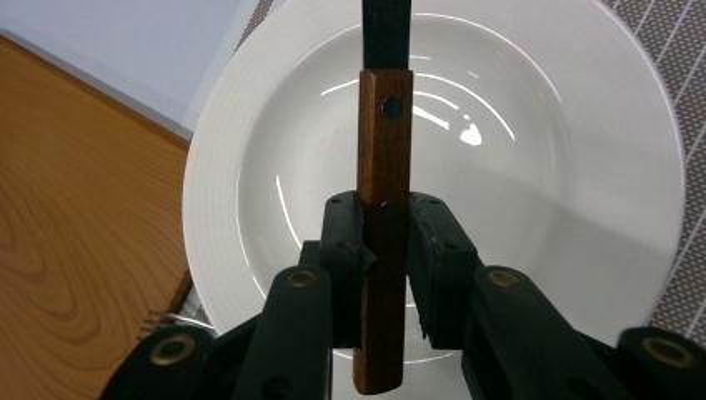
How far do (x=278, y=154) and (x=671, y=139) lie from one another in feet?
0.55

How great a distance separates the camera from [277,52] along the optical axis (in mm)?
189

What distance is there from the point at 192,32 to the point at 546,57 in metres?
0.23

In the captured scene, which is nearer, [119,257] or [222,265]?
[222,265]

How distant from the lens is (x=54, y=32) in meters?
0.33

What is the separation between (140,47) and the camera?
0.28 meters

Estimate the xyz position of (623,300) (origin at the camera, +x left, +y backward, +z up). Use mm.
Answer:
(-93, -122, -34)

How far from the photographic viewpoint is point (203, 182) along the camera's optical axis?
0.19m

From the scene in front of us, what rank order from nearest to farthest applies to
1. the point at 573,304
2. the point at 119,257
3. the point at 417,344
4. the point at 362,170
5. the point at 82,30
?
the point at 362,170 < the point at 573,304 < the point at 417,344 < the point at 119,257 < the point at 82,30

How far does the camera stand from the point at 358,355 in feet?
0.33

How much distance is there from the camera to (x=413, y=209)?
3.70 inches

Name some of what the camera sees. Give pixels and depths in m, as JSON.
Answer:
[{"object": "plate", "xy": [583, 167], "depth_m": 0.137}, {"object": "wooden handle", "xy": [383, 207], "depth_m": 0.094}]

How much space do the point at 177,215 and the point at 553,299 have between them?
21.3 centimetres

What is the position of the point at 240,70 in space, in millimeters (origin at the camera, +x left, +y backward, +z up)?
(59, -192, 69)

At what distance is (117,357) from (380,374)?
21.4cm

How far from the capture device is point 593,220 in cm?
13.2

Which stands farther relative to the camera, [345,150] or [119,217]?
[119,217]

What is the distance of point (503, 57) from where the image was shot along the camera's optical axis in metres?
0.16
